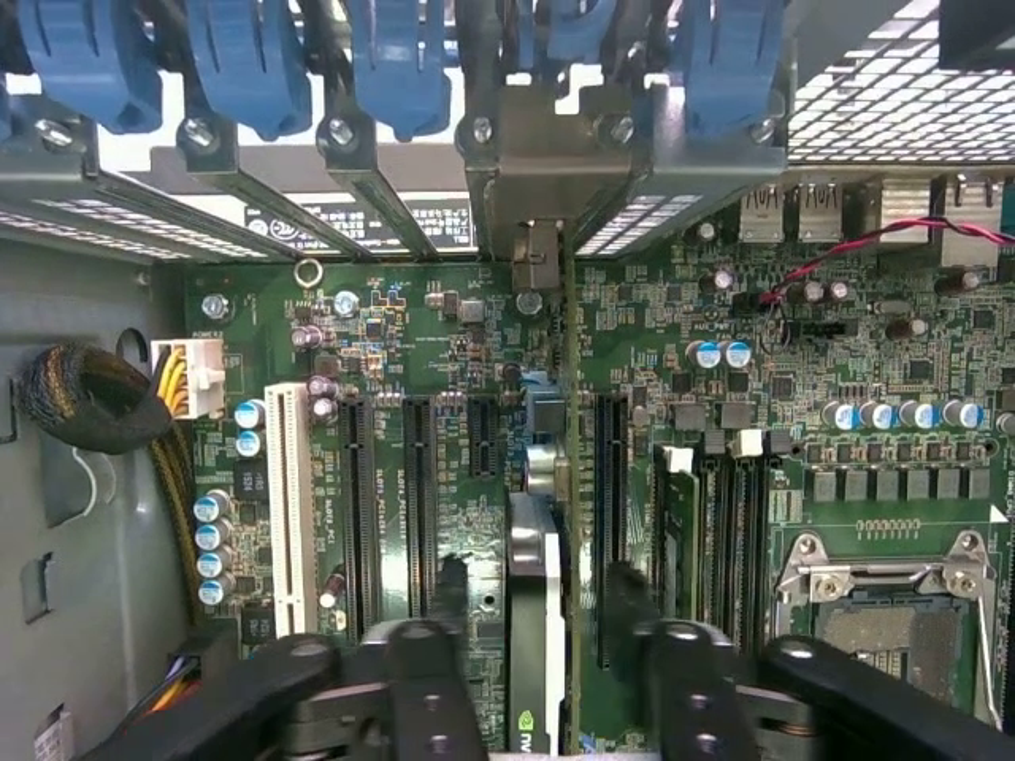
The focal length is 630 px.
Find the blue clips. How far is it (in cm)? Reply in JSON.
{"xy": [256, 65], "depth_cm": 7.6}
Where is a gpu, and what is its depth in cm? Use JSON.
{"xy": [538, 523], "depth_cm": 14.2}
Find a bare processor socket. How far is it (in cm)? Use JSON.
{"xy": [880, 611], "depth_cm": 20.9}
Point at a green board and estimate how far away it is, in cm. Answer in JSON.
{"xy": [443, 397], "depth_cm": 20.2}
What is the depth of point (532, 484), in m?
0.149
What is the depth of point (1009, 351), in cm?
20.5
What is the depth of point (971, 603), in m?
0.211
